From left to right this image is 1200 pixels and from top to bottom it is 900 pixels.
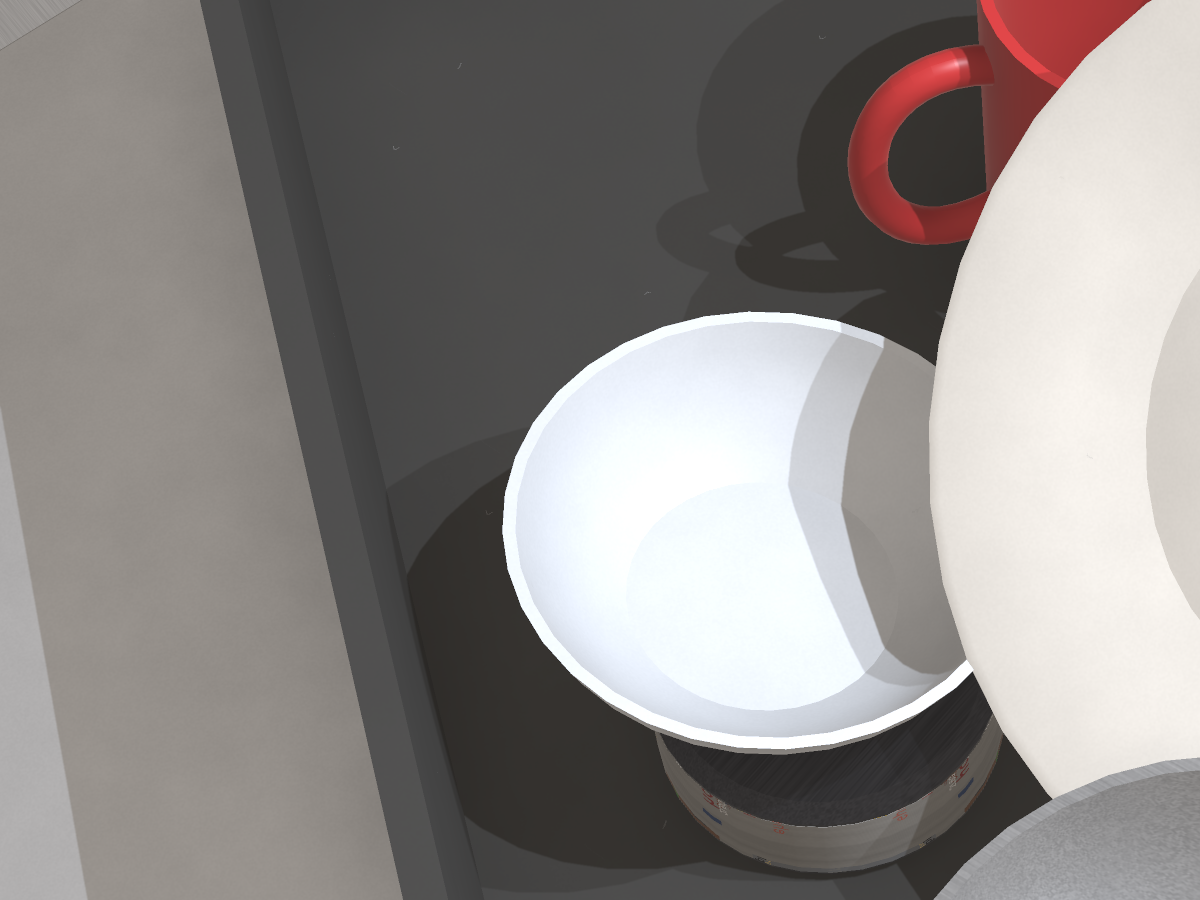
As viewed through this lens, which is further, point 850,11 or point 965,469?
point 850,11

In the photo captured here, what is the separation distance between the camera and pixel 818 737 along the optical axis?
85.6cm

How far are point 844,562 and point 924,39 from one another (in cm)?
19.0

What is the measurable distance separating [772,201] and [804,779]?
0.192 metres

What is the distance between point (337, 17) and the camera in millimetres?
1074

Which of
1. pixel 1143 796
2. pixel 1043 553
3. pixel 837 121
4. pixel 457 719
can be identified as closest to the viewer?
pixel 1143 796

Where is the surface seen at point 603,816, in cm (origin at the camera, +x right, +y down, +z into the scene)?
(0.1, 8.9, 93.6)

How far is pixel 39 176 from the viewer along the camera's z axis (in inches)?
41.77

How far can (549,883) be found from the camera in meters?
0.928

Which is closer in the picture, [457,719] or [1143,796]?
[1143,796]

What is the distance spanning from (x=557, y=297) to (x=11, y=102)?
0.174m

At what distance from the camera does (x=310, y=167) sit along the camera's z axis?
1.048m

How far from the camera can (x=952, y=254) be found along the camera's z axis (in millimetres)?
1009

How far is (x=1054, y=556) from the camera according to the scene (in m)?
0.867

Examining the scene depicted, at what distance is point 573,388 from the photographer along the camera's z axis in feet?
2.989

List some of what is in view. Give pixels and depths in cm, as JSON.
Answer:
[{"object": "bowl", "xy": [740, 533], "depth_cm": 92.4}]

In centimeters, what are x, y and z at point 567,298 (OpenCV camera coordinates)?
(-0.9, -4.0, 101.6)

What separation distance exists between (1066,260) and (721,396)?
0.335 ft
